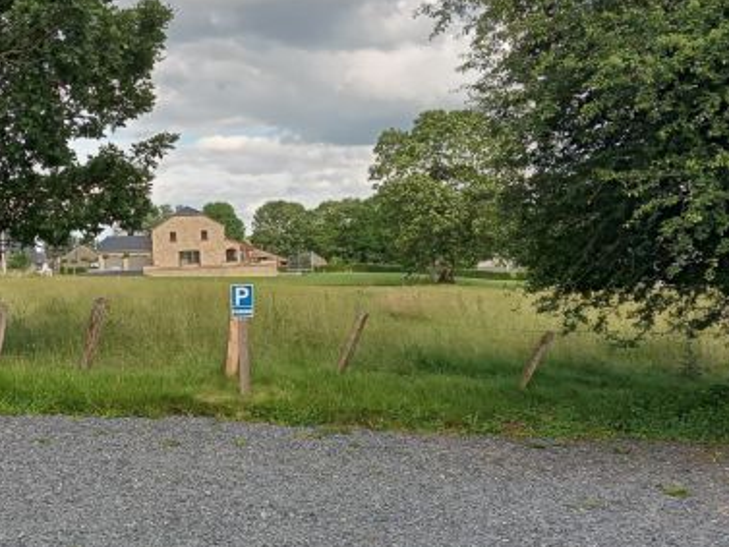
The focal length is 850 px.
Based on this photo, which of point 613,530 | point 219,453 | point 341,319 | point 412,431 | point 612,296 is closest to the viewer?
point 613,530

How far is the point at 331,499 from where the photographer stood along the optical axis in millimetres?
6326

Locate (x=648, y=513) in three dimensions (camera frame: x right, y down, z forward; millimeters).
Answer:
(2065, 1759, 6384)

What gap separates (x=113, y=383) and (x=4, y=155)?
175 inches

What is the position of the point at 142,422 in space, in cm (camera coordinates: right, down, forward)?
(-234, 157, 871)

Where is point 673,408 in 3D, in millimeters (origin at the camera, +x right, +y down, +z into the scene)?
(3504, 1552, 10016)

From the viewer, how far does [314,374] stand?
10.4 m

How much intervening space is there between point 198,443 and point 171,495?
1.74m

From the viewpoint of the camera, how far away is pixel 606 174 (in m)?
8.21

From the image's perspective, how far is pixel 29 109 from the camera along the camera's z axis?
422 inches

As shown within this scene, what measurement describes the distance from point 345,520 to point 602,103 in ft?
15.4

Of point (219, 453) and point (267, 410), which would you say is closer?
point (219, 453)

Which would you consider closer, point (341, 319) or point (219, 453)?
point (219, 453)

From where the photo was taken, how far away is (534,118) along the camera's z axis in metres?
8.98

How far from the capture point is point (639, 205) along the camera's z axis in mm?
8690

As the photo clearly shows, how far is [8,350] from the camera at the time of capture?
11843 mm

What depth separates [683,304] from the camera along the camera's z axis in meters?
11.4

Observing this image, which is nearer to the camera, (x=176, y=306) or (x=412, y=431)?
(x=412, y=431)

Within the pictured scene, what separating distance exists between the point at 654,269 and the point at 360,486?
192 inches

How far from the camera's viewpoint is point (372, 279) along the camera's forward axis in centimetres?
7002

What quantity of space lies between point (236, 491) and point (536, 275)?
5806mm

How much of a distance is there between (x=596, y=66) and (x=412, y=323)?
8.80m

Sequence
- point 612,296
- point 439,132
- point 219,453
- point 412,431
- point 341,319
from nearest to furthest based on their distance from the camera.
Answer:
1. point 219,453
2. point 412,431
3. point 612,296
4. point 341,319
5. point 439,132
